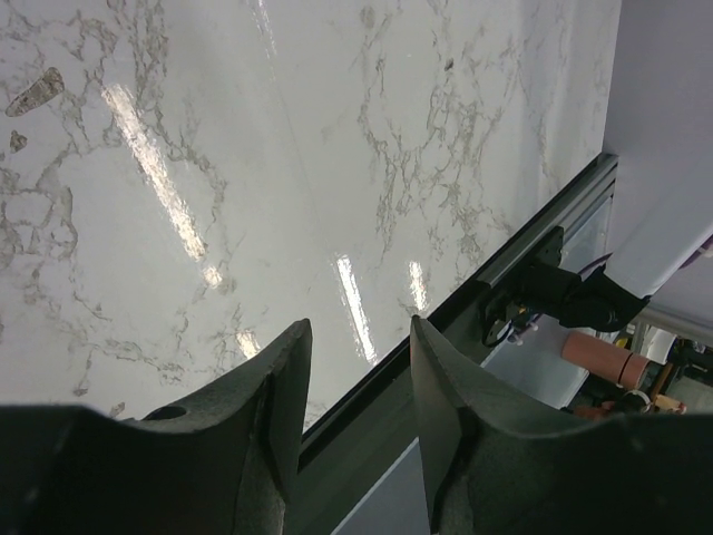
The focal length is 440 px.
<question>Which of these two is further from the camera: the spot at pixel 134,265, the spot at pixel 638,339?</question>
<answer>The spot at pixel 638,339 is the more distant one.</answer>
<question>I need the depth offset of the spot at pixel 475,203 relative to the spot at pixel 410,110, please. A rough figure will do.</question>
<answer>Roughly 110 mm farther from the camera.</answer>
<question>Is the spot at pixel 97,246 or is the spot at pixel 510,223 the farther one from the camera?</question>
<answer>The spot at pixel 510,223 is the farther one.</answer>
